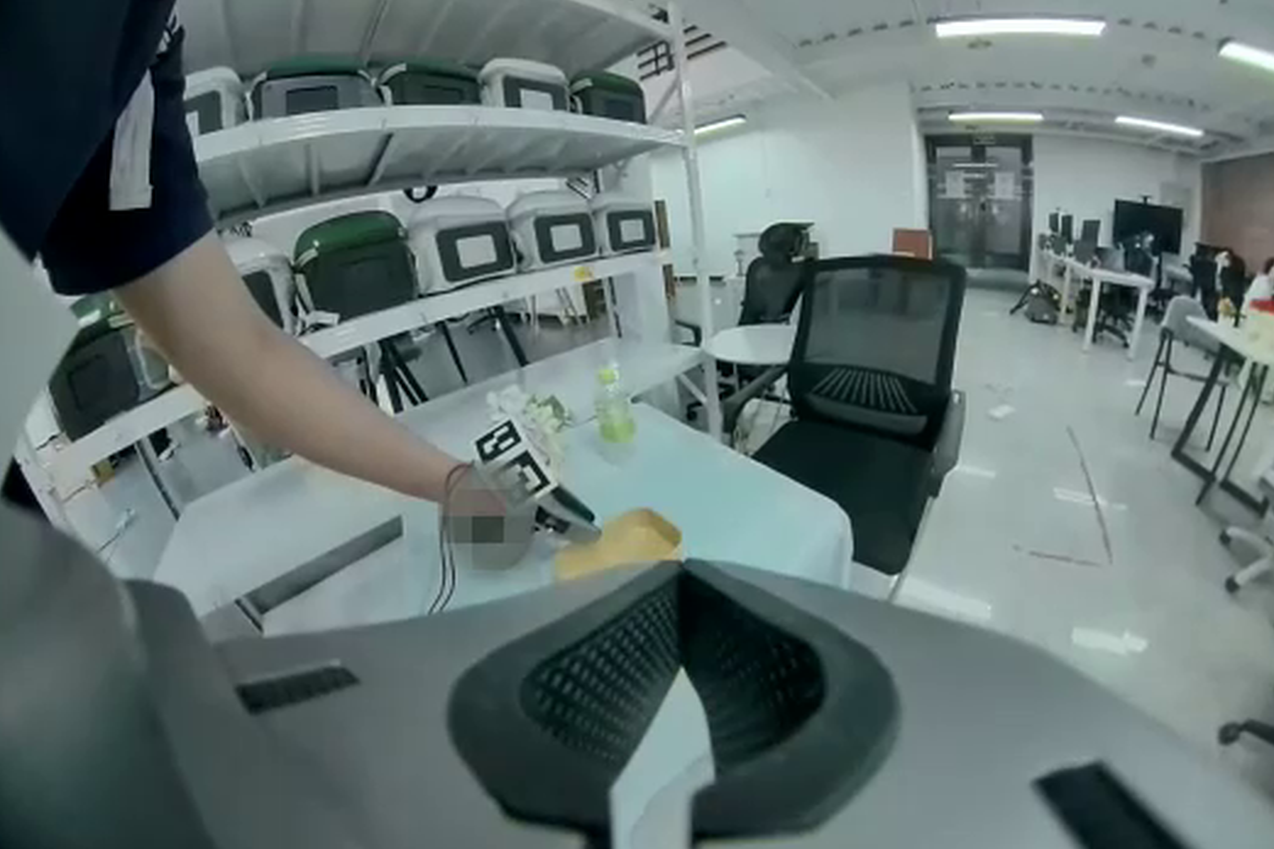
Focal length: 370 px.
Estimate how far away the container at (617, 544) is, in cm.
50.2
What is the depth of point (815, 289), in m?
1.096
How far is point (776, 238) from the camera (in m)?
1.542
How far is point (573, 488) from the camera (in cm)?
66.8
